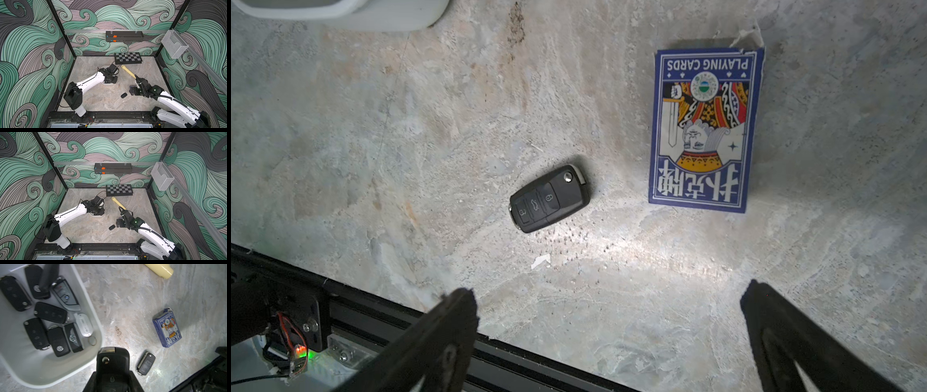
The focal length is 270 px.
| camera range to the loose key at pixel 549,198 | 20.3 cm. |
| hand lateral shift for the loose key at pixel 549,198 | 4.5 cm left. |
